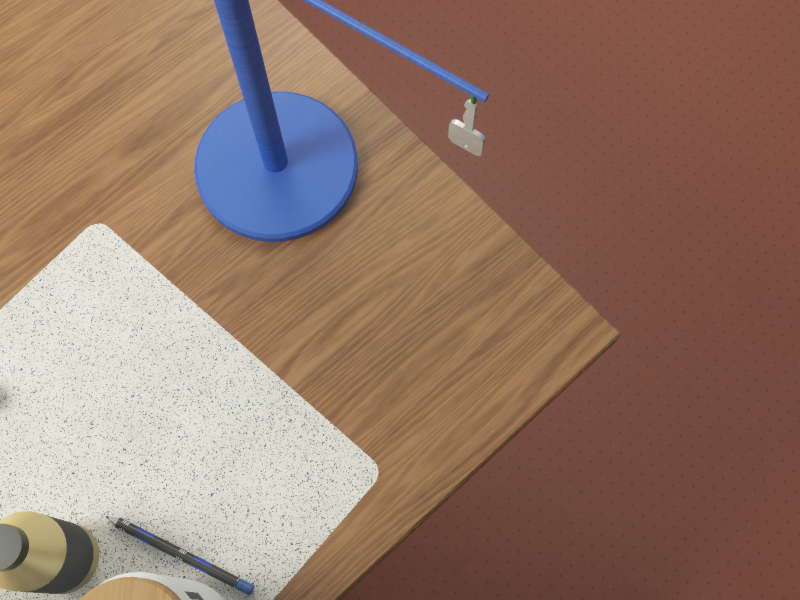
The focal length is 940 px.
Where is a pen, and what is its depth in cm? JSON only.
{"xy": [182, 555], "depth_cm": 72.5}
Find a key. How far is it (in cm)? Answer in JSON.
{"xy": [467, 132], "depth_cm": 56.9}
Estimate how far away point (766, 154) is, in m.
1.623
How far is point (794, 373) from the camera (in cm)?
149.9
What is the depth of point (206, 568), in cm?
72.2
